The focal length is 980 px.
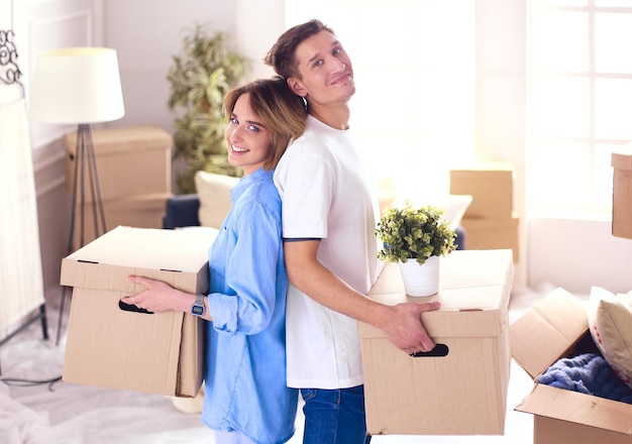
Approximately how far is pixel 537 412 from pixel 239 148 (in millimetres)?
1104

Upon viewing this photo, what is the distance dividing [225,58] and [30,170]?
5.13ft

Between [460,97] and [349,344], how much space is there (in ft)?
12.1

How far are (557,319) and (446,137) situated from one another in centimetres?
281

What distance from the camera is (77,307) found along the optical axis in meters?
2.64

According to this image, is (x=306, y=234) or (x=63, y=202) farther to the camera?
(x=63, y=202)

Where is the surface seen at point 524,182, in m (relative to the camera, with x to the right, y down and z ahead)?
(1.25, -0.24, 5.90)

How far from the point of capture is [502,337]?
2.46 metres

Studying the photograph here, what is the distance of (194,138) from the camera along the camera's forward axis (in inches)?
240

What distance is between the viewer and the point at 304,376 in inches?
99.2

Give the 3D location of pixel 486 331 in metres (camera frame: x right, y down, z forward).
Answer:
(0.40, 0.26, 2.33)

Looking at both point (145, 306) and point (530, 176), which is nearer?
point (145, 306)

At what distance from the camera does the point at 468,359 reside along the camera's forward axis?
7.75ft

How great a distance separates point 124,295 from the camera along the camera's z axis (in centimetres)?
260

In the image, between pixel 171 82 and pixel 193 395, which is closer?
pixel 193 395

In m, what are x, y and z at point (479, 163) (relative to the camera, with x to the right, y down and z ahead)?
(0.98, -0.35, 5.90)

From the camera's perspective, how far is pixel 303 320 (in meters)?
2.54

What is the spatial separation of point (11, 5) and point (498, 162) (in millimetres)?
2889

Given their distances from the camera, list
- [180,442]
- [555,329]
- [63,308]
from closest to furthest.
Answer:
1. [555,329]
2. [180,442]
3. [63,308]

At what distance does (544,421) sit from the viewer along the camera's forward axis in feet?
9.05

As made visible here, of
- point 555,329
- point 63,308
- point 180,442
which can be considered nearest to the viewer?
point 555,329

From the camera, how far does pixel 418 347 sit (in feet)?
7.70

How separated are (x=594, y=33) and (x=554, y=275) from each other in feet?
4.77
